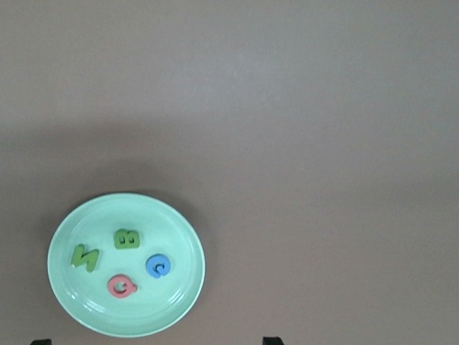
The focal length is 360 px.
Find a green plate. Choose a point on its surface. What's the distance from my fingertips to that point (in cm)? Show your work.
Where the fingertips would meet: pixel (157, 344), depth ≈ 16.4 cm
Green plate: pixel (127, 261), depth ≈ 47.0 cm
Ahead = object depth - fingertip depth = 47.0 - 16.4 = 30.6 cm
Right of the fingertips ≈ -6.0 cm
Down from the fingertips ≈ 0.2 cm
Distance = sqrt(ahead^2 + right^2 + down^2) = sqrt(30.6^2 + (-6.0)^2 + 0.2^2) = 31.2 cm
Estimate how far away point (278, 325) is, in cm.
51.2
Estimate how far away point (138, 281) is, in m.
0.479
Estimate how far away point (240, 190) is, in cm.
45.2
